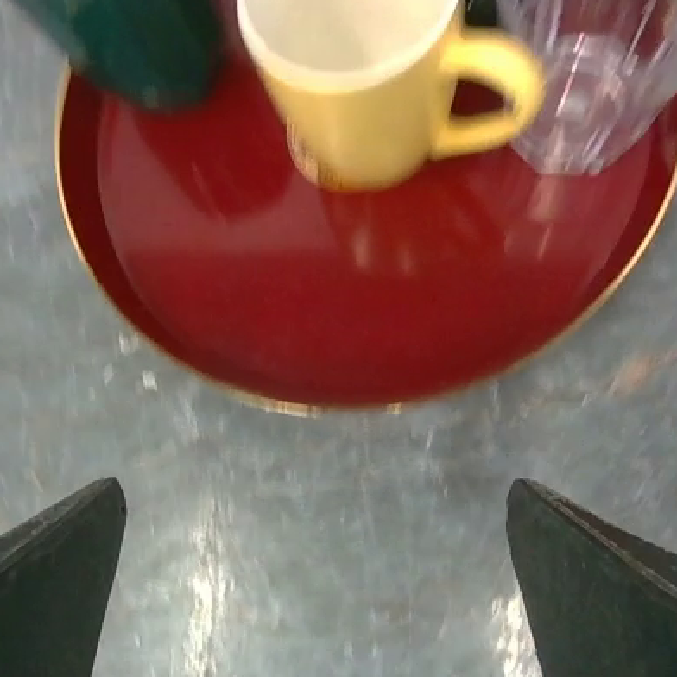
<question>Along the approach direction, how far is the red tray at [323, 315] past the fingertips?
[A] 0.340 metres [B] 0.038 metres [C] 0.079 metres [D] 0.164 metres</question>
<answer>[D] 0.164 metres</answer>
